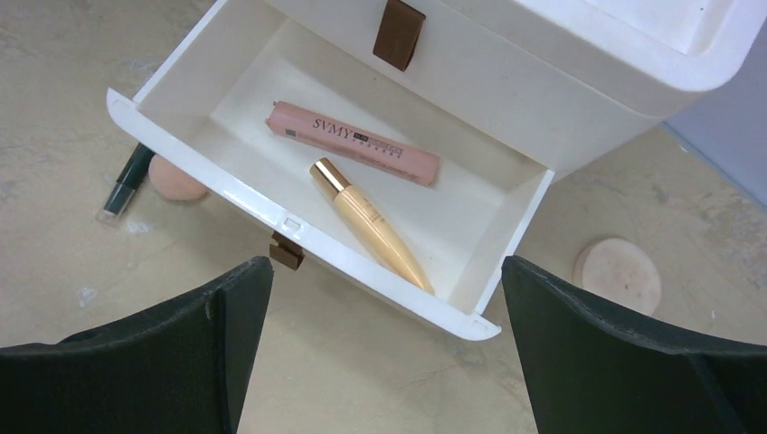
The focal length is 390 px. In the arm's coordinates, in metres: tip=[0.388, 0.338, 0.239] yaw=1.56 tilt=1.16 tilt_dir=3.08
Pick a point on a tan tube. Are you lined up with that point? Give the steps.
Tan tube: at (371, 226)
Where the gripper would land if it went straight down: (372, 285)
Gap right in the image ≈ 0.002 m
Gap up in the image ≈ 0.046 m
Image right, in the arm's axes = (cos(yaw), sin(yaw)) = (cos(1.56), sin(1.56)) = (0.011, 1.000)
Image up, in the arm's axes = (-sin(yaw), cos(yaw)) = (-1.000, 0.011)
Move = gap right × image right + gap up × image up = 0.002 × (0.011, 1.000) + 0.046 × (-1.000, 0.011) = (-0.046, 0.003) m
New position = tip + move = (0.388, 0.338) + (-0.046, 0.003) = (0.342, 0.341) m
Distance to move = √((-0.046)² + 0.003²) = 0.046 m
Lined up (within 0.02 m)? 0.046 ≥ 0.02, so no
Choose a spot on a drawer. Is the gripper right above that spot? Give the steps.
Drawer: at (249, 61)
Where the gripper would land if it went straight down: (372, 285)
Gap right in the image ≈ -0.095 m
Gap up in the image ≈ 0.174 m
Image right, in the arm's axes = (cos(yaw), sin(yaw)) = (cos(1.56), sin(1.56)) = (0.011, 1.000)
Image up, in the arm's axes = (-sin(yaw), cos(yaw)) = (-1.000, 0.011)
Move = gap right × image right + gap up × image up = -0.095 × (0.011, 1.000) + 0.174 × (-1.000, 0.011) = (-0.175, -0.093) m
New position = tip + move = (0.388, 0.338) + (-0.175, -0.093) = (0.213, 0.245) m
Distance to move = √((-0.175)² + (-0.093)²) = 0.198 m
Lined up (within 0.02 m)? 0.198 ≥ 0.02, so no
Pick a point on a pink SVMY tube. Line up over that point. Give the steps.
Pink SVMY tube: at (294, 122)
Where the gripper would land if it went straight down: (372, 285)
Gap right in the image ≈ -0.056 m
Gap up in the image ≈ 0.121 m
Image right, in the arm's axes = (cos(yaw), sin(yaw)) = (cos(1.56), sin(1.56)) = (0.011, 1.000)
Image up, in the arm's axes = (-sin(yaw), cos(yaw)) = (-1.000, 0.011)
Move = gap right × image right + gap up × image up = -0.056 × (0.011, 1.000) + 0.121 × (-1.000, 0.011) = (-0.122, -0.055) m
New position = tip + move = (0.388, 0.338) + (-0.122, -0.055) = (0.266, 0.283) m
Distance to move = √((-0.122)² + (-0.055)²) = 0.134 m
Already lined up (within 0.02 m)? 0.134 ≥ 0.02, so no
